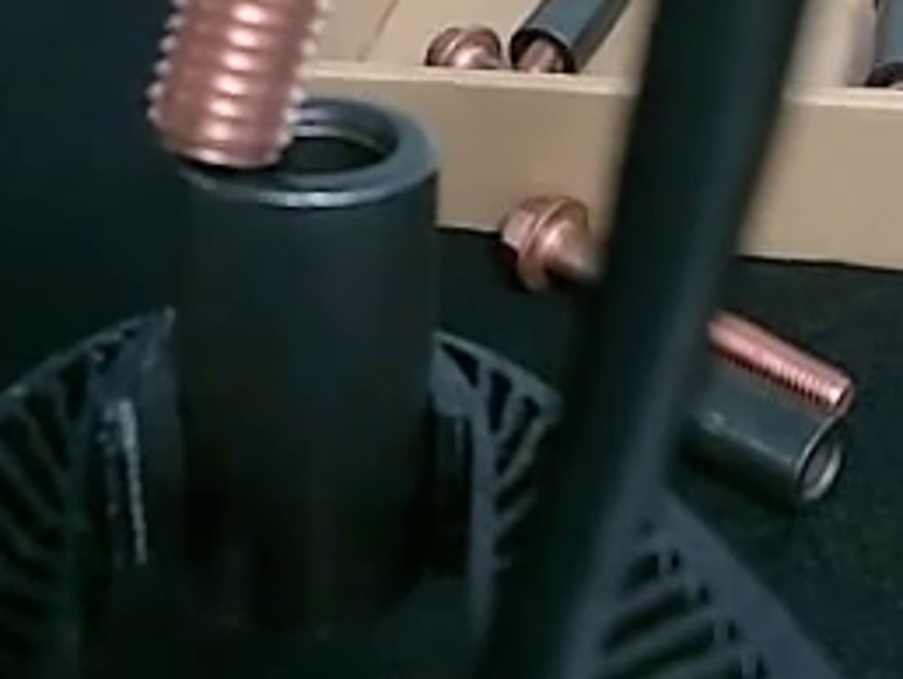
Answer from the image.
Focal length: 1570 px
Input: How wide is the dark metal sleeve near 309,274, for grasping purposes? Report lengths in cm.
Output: Something like 1.8 cm.
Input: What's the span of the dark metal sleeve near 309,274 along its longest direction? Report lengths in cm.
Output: I'd guess 3.9 cm.
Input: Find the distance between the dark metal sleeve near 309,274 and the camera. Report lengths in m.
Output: 0.106 m from the camera.
